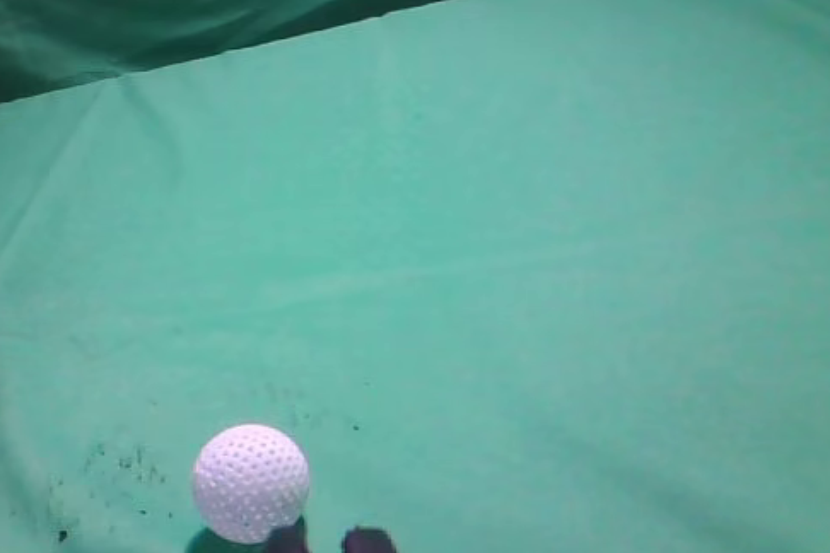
the white dimpled ball left/right from fingers ... left by 1.9 centimeters
forward gap from the fingertips along the gripper's axis to the white dimpled ball ... 12.4 centimeters
